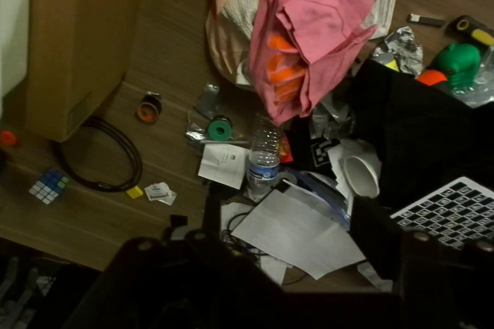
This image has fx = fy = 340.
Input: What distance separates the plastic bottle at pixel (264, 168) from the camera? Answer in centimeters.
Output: 70.0
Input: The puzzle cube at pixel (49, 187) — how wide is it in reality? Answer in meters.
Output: 0.082
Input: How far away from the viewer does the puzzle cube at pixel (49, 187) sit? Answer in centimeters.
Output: 81.8
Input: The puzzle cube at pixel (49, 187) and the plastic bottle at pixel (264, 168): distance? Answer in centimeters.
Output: 52.4
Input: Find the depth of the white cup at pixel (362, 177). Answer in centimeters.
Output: 64.9
